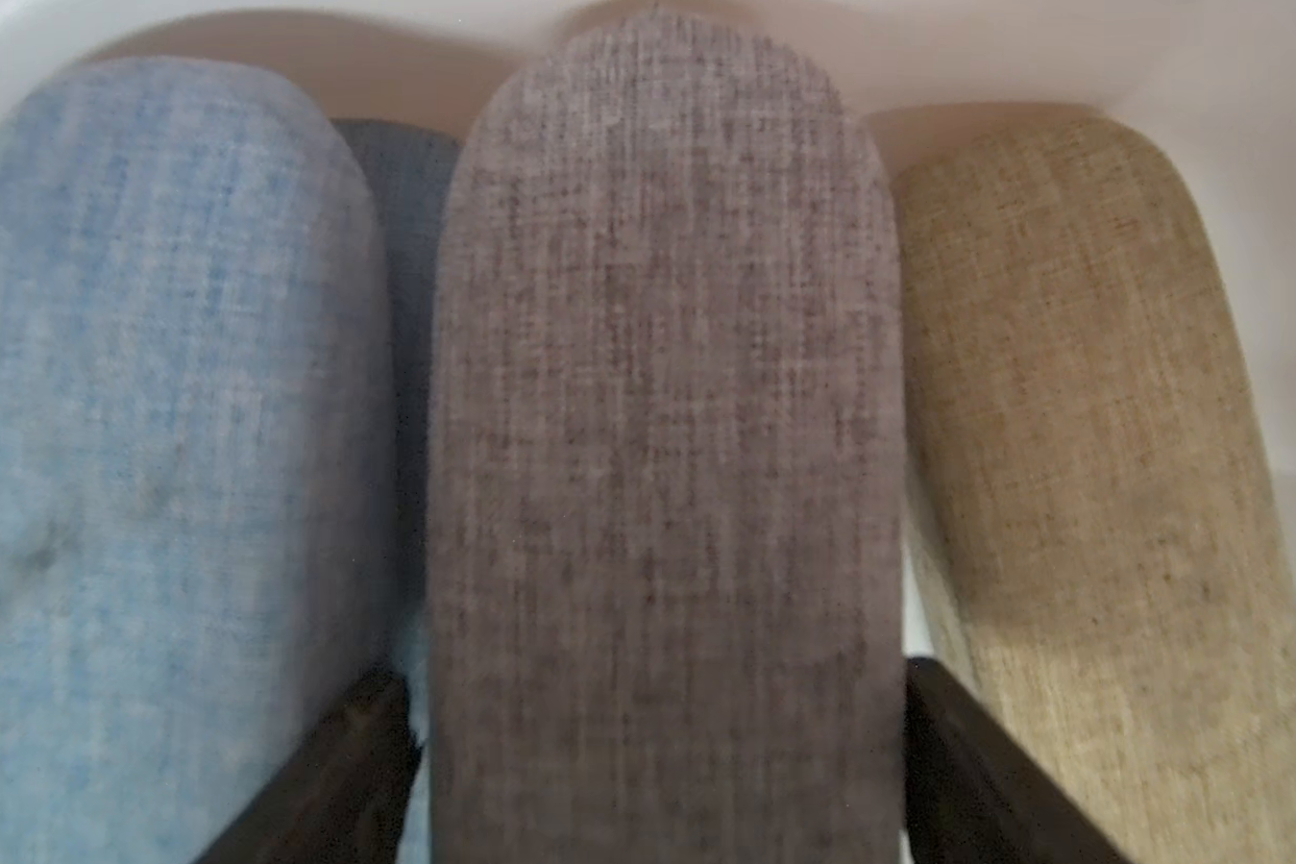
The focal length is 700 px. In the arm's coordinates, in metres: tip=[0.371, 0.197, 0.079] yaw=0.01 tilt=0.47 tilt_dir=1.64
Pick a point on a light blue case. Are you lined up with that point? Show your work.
Light blue case: pixel (145, 469)
Going straight down, the gripper lands at: (642, 730)
Error right in the picture ≈ -0.059 m
Error up in the picture ≈ 0.035 m
Picture right, in the arm's axes = (cos(yaw), sin(yaw)) = (cos(0.01), sin(0.01)) = (1.000, 0.010)
Picture up, in the arm's axes = (-sin(yaw), cos(yaw)) = (-0.010, 1.000)
Move = error right · picture right + error up · picture up = -0.059 · (1.000, 0.010) + 0.035 · (-0.010, 1.000) = (-0.059, 0.034) m
Goal = tip + move = (0.371, 0.197) + (-0.059, 0.034) = (0.312, 0.231) m
Distance to move = √((-0.059)² + 0.034²) = 0.068 m
Lined up (within 0.02 m)? 0.068 ≥ 0.02, so no
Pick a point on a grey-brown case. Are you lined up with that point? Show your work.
Grey-brown case: pixel (666, 469)
Going straight down, the gripper lands at: (642, 730)
Error right in the picture ≈ 0.003 m
Error up in the picture ≈ 0.035 m
Picture right, in the arm's axes = (cos(yaw), sin(yaw)) = (cos(0.01), sin(0.01)) = (1.000, 0.010)
Picture up, in the arm's axes = (-sin(yaw), cos(yaw)) = (-0.010, 1.000)
Move = error right · picture right + error up · picture up = 0.003 · (1.000, 0.010) + 0.035 · (-0.010, 1.000) = (0.003, 0.035) m
Goal = tip + move = (0.371, 0.197) + (0.003, 0.035) = (0.374, 0.232) m
Distance to move = √(0.003² + 0.035²) = 0.035 m
Lined up (within 0.02 m)? 0.035 ≥ 0.02, so no
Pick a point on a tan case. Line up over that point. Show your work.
Tan case: pixel (1100, 469)
Going straight down, the gripper lands at: (642, 730)
Error right in the picture ≈ 0.077 m
Error up in the picture ≈ 0.029 m
Picture right, in the arm's axes = (cos(yaw), sin(yaw)) = (cos(0.01), sin(0.01)) = (1.000, 0.010)
Picture up, in the arm's axes = (-sin(yaw), cos(yaw)) = (-0.010, 1.000)
Move = error right · picture right + error up · picture up = 0.077 · (1.000, 0.010) + 0.029 · (-0.010, 1.000) = (0.077, 0.030) m
Goal = tip + move = (0.371, 0.197) + (0.077, 0.030) = (0.448, 0.227) m
Distance to move = √(0.077² + 0.030²) = 0.083 m
Lined up before moving (within 0.02 m)? 0.083 ≥ 0.02, so no
